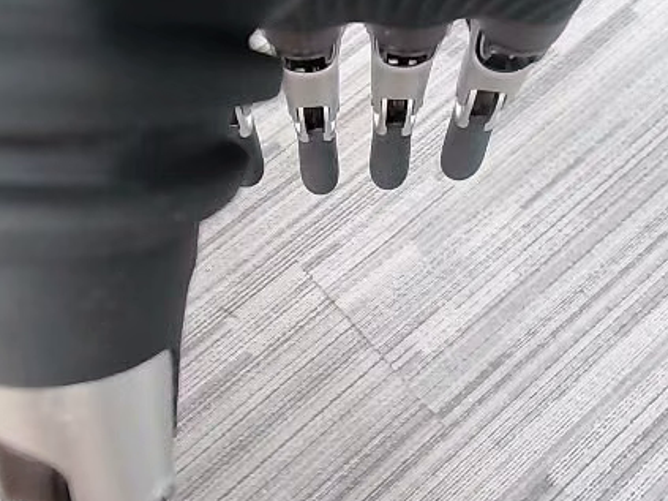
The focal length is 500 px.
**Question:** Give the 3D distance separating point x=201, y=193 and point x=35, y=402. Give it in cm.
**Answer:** 3.6 cm

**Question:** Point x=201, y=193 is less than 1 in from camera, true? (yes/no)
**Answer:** no

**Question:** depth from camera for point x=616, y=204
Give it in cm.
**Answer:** 68.5 cm

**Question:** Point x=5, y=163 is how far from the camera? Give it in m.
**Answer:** 0.051 m

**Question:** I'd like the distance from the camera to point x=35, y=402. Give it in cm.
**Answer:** 6.3 cm

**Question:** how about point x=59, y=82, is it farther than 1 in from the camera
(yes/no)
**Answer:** yes

